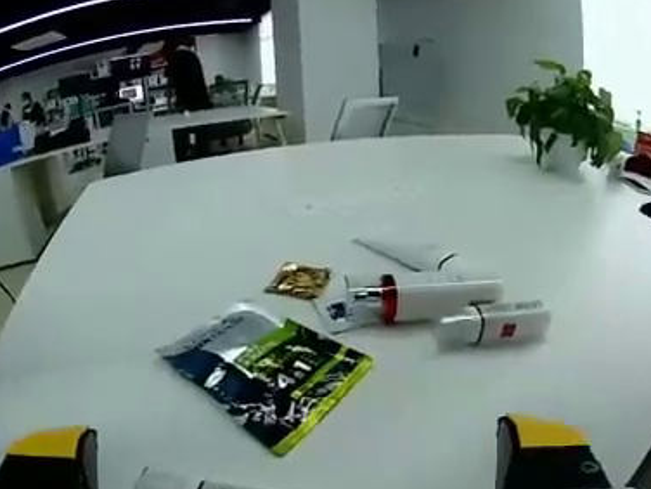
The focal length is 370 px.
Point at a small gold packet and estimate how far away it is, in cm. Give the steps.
Location: (300, 280)
Opposite edges: (274, 277), (327, 285)
Size in the image = sqrt((327 - 274)^2 + (285 - 277)^2) = 54 px
Physical size ≈ 6.4 cm
Depth = focal length * physical size / size in the image = 370 * 6.4 / 54 = 43.9 cm
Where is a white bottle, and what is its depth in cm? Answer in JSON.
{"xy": [490, 325], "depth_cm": 29.4}
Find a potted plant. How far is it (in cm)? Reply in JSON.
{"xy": [568, 115], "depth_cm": 74.6}
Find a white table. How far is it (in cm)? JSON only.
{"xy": [255, 215], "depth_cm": 62.2}
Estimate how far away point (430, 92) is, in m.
3.091
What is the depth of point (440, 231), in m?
0.531
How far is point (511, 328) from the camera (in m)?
0.295
